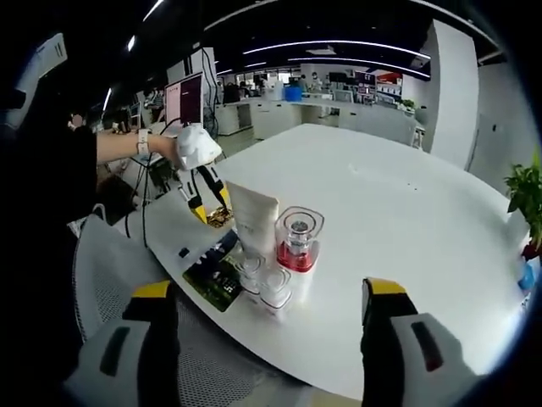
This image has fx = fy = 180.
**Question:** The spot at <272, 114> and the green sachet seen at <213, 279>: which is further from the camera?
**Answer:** the spot at <272, 114>

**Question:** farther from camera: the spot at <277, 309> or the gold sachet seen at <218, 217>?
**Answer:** the gold sachet seen at <218, 217>

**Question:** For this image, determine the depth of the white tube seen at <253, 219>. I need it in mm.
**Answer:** around 164 mm

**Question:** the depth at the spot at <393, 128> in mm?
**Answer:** around 942 mm

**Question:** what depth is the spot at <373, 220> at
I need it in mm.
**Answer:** around 360 mm

